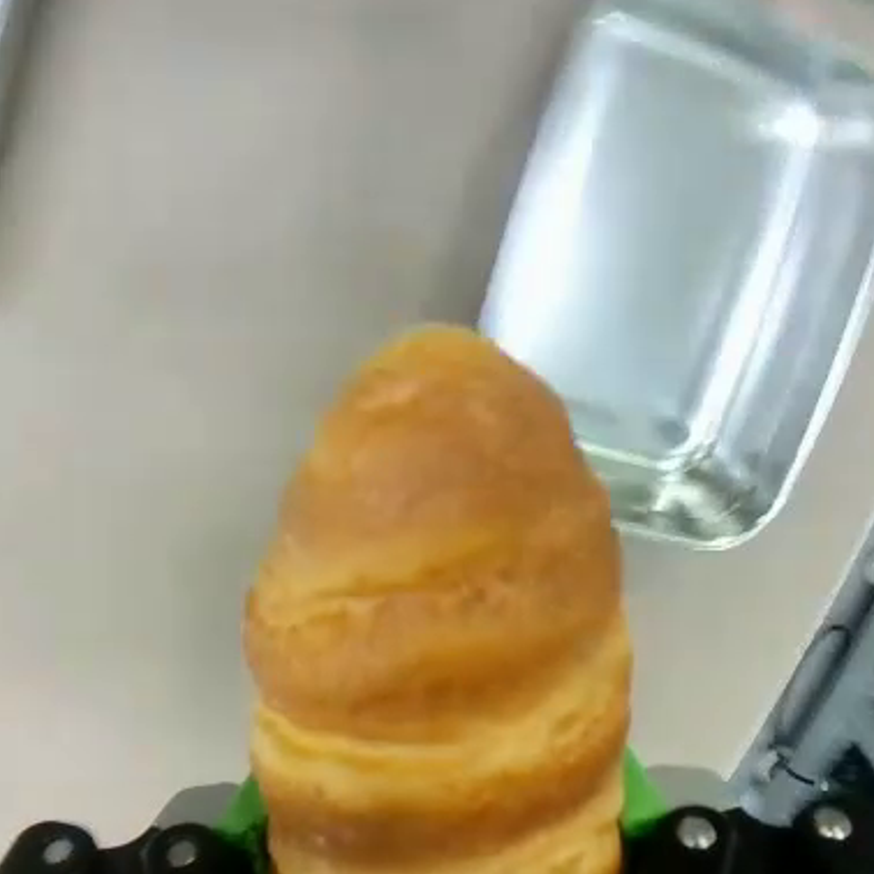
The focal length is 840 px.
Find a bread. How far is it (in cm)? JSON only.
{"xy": [438, 648], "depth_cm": 8.7}
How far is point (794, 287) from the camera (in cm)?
28.7
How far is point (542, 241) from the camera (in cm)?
28.6
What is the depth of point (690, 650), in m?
0.374
